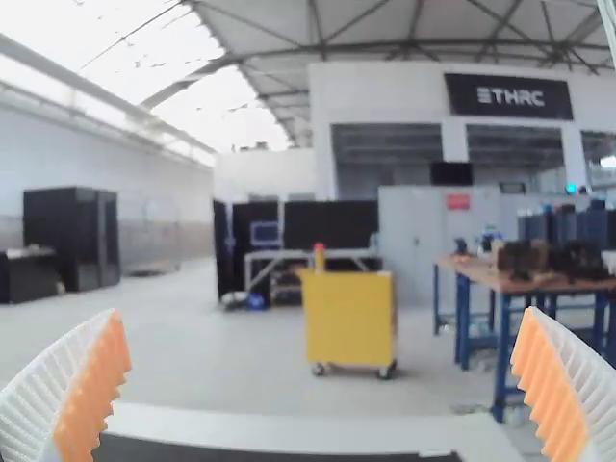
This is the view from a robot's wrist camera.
Input: What's the depth to pixel (4,158)? Round it.
Output: 19ft
Input: What's the depth to pixel (262,365)? Round it.
Output: 15ft
Input: What's the depth to pixel (543,132)? Round it.
Output: 25ft
Input: What's the depth to pixel (409,97)? Round it.
Output: 25ft
